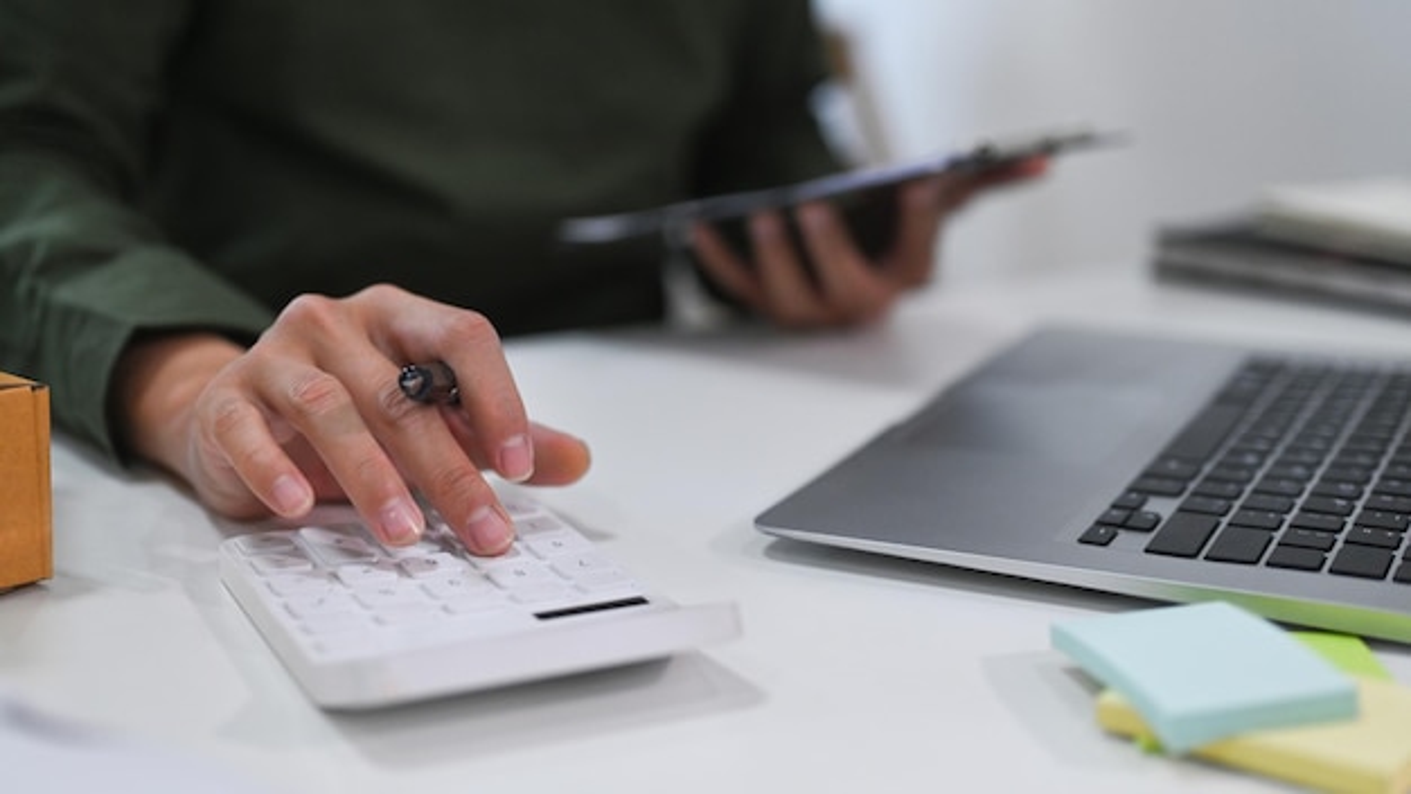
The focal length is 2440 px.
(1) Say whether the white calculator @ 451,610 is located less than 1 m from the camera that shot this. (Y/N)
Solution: Y.
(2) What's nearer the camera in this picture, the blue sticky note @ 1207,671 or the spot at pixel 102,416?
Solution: blue sticky note @ 1207,671
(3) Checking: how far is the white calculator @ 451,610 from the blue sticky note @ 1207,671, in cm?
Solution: 25.0
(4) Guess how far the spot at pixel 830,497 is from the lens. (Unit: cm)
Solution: 96.6
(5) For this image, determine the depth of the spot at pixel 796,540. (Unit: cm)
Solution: 95.1
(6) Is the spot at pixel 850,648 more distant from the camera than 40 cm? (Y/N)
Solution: Y.
